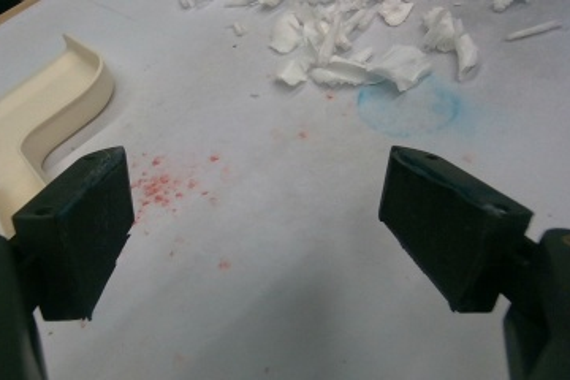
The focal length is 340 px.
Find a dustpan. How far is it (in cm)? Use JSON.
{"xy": [0, 133], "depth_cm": 23.1}
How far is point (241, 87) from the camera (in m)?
0.201
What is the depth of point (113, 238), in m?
0.089
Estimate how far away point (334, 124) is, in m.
0.168
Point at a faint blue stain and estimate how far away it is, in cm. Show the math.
Pixel: (401, 106)
Opposite edges: (360, 115), (460, 99)
Size in pixels = sqrt((460 - 360)^2 + (115 - 99)^2) = 101 px
Real size ≈ 4.5 cm
Distance from the camera = focal length * real size / size in pixels = 340 * 4.5 / 101 = 15.1 cm
